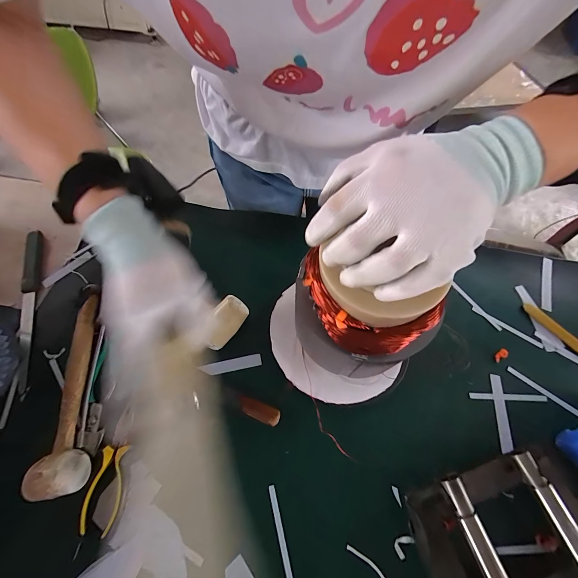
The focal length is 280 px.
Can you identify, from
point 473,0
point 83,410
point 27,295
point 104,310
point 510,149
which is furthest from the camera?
point 27,295

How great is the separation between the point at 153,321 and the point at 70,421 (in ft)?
0.763

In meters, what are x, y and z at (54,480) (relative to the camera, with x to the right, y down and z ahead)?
(-0.244, 0.199, 0.289)

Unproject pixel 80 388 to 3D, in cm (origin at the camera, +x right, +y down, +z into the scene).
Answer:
(-26.6, 12.6, 35.3)

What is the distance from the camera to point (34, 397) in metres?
0.377

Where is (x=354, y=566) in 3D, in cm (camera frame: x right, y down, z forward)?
(7.0, 29.9, 29.8)

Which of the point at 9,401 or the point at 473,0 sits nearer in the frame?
the point at 473,0

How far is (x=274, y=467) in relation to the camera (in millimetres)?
354

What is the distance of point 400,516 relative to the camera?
0.326 meters

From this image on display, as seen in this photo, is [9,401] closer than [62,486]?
No

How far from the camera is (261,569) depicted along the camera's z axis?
0.992 feet

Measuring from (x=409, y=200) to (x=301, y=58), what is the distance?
12.6cm

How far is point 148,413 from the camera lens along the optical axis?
195mm

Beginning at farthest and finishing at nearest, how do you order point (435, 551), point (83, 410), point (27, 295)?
point (27, 295), point (83, 410), point (435, 551)

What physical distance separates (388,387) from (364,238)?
27.8cm

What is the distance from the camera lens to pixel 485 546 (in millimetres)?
275

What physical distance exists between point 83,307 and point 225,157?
0.318 metres

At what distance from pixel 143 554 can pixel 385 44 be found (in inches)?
20.45

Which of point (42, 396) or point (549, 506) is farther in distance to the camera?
point (42, 396)

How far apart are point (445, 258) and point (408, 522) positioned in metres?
0.327

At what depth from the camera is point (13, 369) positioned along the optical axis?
38.9 cm

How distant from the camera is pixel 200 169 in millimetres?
1854

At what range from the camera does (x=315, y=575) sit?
29.9 cm
